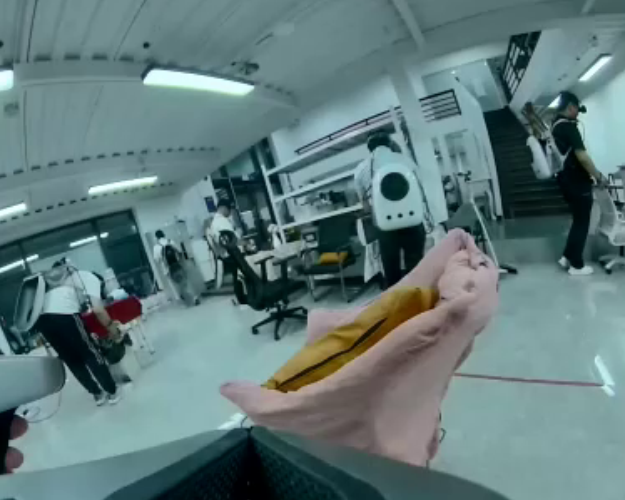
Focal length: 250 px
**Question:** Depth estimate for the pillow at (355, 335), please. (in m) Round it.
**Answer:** Looks like 0.5 m.

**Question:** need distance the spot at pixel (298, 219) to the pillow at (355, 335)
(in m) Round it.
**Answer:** Close to 3.4 m.

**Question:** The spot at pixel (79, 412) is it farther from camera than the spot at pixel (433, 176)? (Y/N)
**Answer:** N

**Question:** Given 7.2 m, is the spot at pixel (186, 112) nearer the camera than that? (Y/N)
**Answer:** Y

